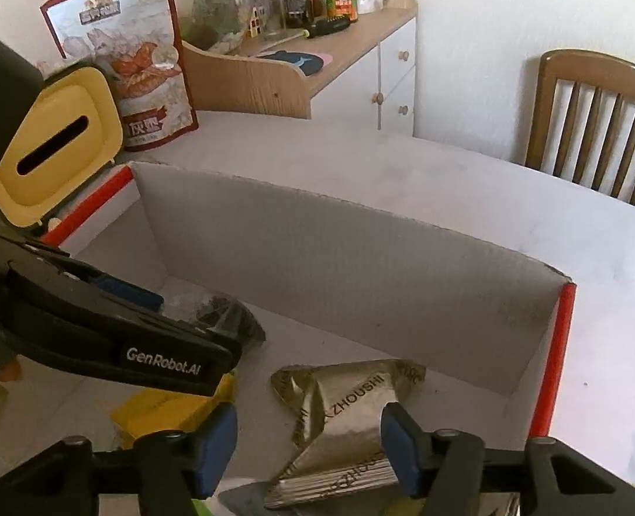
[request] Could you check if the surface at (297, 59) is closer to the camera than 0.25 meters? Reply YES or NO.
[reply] NO
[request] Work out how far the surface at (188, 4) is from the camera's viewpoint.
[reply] 61.5 centimeters
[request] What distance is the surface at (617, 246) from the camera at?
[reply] 33.8 centimeters
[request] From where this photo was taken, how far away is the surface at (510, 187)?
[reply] 40.4 centimeters
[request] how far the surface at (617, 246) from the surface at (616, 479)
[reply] 35.9 centimeters
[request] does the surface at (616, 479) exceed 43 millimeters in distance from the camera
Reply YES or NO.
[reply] YES
